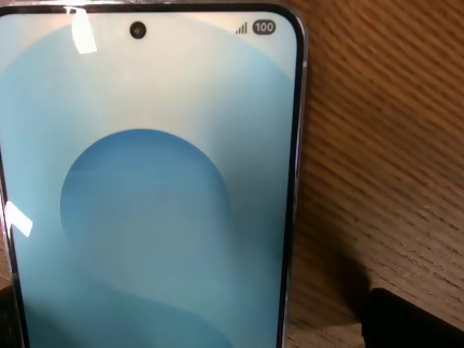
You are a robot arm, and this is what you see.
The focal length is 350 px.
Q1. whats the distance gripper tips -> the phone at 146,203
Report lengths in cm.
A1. 3.4 cm.

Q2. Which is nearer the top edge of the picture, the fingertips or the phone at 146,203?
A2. The phone at 146,203.

